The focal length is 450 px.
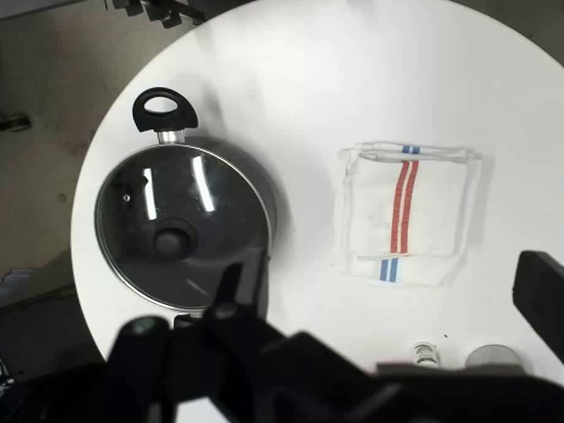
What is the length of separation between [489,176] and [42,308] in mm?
1016

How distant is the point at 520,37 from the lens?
22.85 inches

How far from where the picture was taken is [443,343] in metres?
0.745

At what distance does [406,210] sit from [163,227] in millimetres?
334

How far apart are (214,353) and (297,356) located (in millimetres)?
29

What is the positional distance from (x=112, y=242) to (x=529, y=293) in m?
0.631

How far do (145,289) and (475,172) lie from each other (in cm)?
51.8

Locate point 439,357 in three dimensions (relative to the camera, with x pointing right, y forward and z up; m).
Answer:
(0.268, 0.754, -0.249)

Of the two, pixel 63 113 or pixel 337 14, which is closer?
pixel 337 14

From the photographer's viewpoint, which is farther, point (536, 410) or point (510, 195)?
point (510, 195)

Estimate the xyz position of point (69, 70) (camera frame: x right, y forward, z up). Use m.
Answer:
(-0.658, 1.444, 0.438)

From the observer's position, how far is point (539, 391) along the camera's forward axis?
88mm

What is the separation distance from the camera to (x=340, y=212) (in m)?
0.688

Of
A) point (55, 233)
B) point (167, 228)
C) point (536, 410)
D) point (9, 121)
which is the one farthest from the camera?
point (55, 233)

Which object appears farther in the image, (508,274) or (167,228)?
(508,274)

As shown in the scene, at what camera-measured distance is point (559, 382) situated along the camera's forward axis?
0.734 metres

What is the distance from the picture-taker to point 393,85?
62.4 cm

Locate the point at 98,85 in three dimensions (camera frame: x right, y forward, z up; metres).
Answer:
(-0.569, 1.441, 0.393)

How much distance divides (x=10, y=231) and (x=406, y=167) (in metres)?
1.570

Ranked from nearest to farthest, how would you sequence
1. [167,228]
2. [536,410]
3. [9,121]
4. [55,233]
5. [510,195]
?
1. [536,410]
2. [167,228]
3. [510,195]
4. [9,121]
5. [55,233]

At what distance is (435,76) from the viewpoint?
2.005ft

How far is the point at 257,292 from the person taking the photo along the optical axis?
12.9cm

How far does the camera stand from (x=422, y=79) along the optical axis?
2.017 ft
